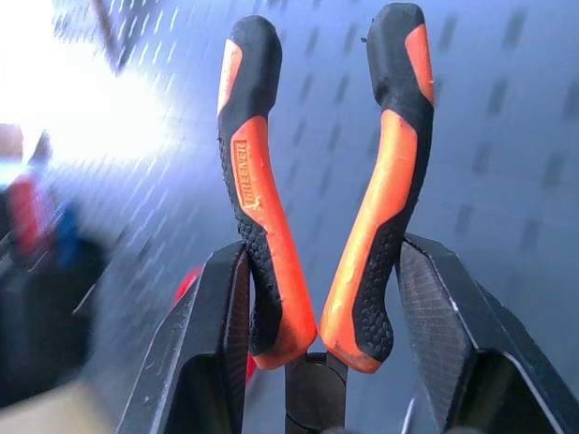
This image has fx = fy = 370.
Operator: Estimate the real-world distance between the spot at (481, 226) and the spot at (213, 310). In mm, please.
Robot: 106 millimeters.
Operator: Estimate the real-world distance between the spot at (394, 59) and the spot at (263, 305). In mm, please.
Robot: 65 millimeters.
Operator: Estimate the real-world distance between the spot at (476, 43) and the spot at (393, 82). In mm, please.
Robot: 71 millimeters.
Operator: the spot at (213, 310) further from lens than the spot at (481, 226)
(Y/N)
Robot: N.
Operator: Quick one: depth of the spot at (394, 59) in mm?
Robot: 86 millimeters.
